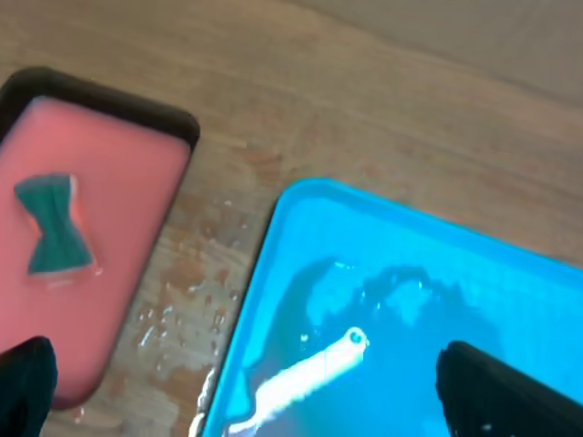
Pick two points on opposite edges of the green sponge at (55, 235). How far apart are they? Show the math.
True size ≈ 8.3 cm
Opposite edges: (45, 175), (61, 270)
Apparent size = √((61 - 45)² + (270 - 175)²) = 96 px
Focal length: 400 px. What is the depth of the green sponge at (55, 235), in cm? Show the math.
Distance = focal length × true size / apparent size = 400 × 8.3 / 96 = 34.6 cm
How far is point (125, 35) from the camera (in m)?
0.463
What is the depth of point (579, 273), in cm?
39.7
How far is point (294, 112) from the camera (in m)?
0.450
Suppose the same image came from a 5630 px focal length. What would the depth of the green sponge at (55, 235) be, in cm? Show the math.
Distance = focal length × true size / apparent size = 5630 × 8.3 / 96 = 486.8 cm
